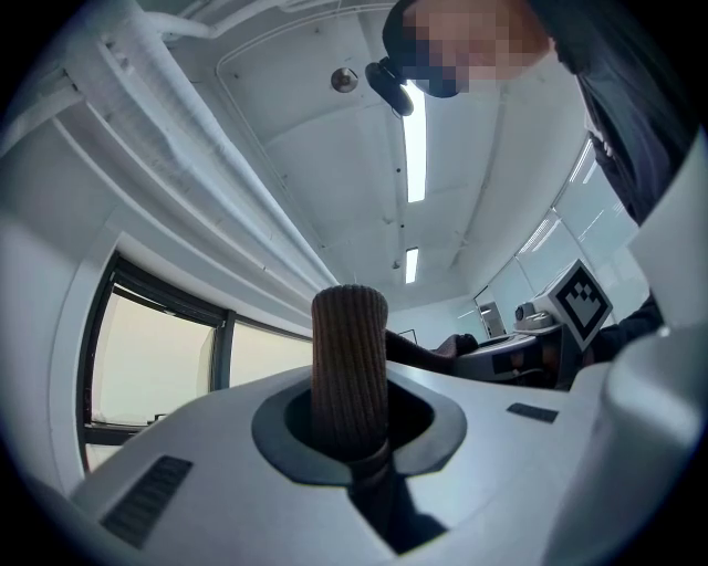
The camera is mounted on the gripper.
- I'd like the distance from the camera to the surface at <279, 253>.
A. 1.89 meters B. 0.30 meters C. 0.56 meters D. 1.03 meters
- D.
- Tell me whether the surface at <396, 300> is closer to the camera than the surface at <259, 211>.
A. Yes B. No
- B.
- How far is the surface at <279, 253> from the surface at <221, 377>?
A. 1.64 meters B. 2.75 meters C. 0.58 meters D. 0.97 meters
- D.
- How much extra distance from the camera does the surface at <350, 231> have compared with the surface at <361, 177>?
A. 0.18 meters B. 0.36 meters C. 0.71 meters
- C.
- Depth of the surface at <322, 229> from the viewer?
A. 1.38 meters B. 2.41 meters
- B.
